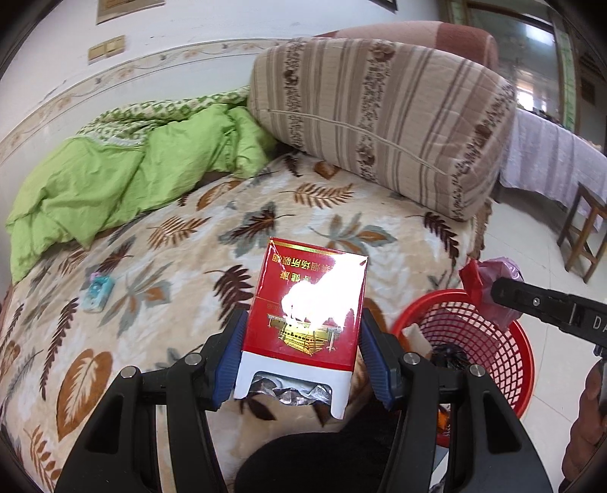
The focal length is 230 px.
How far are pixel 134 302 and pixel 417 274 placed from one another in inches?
18.02

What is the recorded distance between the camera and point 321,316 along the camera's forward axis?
4.18 inches

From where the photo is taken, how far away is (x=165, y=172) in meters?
0.590

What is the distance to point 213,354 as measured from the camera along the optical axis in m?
0.079

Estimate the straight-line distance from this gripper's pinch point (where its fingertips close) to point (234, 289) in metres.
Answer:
0.210

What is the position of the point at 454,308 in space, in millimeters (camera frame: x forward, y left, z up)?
(272, -213, -78)

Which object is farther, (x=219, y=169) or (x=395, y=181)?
(x=219, y=169)

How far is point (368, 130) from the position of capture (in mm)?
458

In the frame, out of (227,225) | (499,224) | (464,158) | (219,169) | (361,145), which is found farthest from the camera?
(499,224)

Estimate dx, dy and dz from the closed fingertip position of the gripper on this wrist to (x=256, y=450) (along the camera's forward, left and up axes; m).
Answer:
(0.033, 0.045, -0.159)

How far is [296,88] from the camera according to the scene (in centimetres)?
53.0

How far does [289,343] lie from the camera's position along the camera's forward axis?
0.100m

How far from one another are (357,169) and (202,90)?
2.677 feet

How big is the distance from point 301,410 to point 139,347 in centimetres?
22.6

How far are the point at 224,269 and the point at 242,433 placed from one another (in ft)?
0.808

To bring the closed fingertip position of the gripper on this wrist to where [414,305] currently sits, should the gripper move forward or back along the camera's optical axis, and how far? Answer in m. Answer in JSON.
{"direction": "forward", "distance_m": 0.126}

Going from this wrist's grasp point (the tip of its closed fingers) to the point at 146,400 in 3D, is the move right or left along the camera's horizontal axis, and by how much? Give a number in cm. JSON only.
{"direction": "left", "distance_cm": 5.5}

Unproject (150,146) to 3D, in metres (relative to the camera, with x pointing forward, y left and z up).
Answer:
(0.576, 0.489, 0.343)

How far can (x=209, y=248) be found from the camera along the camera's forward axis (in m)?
0.401

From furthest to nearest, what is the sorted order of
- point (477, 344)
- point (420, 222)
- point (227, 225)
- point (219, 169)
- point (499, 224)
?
point (499, 224) → point (219, 169) → point (227, 225) → point (420, 222) → point (477, 344)

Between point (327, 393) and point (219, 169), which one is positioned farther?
point (219, 169)

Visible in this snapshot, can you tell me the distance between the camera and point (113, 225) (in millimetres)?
514

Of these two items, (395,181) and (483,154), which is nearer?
(483,154)

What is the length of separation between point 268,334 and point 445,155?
1.339 ft

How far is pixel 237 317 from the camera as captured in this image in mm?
102

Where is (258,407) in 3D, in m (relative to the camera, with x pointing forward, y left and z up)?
(0.194, 0.045, -0.156)

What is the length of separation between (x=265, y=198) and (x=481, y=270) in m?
0.483
